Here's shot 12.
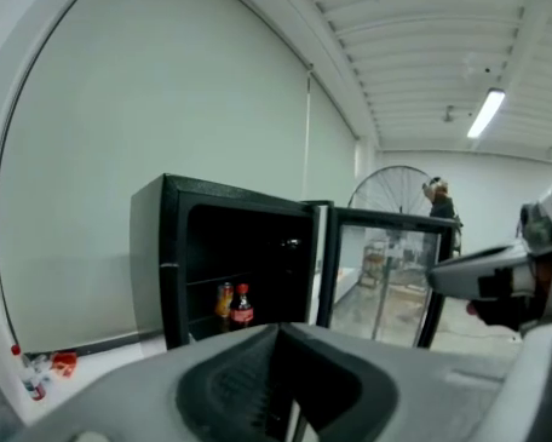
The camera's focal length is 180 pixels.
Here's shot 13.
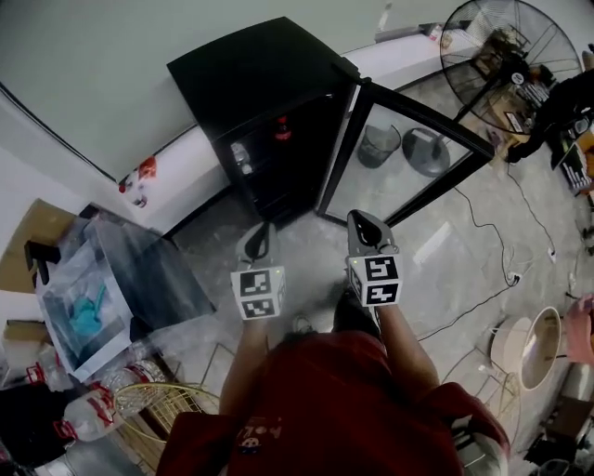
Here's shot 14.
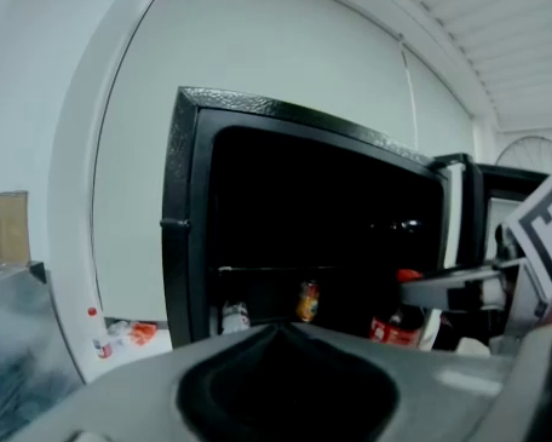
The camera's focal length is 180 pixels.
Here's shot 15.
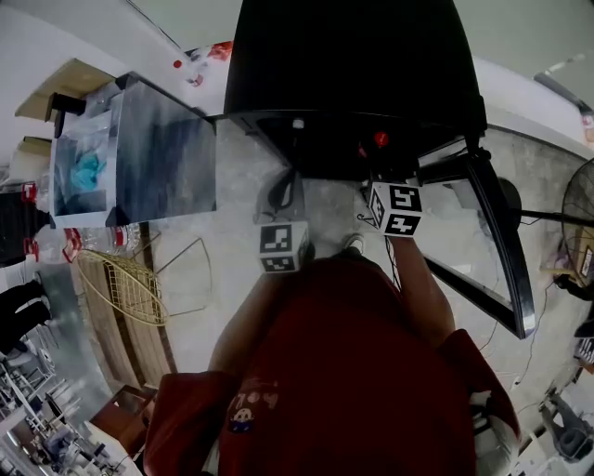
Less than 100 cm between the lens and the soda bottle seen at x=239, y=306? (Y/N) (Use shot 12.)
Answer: Y
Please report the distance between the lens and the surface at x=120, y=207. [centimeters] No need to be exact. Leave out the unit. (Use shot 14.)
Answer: 59
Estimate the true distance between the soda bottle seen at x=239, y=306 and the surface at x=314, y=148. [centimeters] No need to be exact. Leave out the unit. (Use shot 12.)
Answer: 170
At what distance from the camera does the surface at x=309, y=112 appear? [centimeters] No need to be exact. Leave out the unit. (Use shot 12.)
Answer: 165
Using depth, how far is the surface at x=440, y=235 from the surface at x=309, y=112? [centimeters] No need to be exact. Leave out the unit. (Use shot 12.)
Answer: 167
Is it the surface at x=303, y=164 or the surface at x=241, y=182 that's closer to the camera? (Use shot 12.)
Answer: surface at x=241, y=182
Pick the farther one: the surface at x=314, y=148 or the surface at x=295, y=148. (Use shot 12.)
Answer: surface at x=314, y=148
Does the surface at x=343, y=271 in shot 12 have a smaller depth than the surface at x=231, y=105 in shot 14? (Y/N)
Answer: N
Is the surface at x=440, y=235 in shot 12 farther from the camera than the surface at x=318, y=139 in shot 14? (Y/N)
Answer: Y
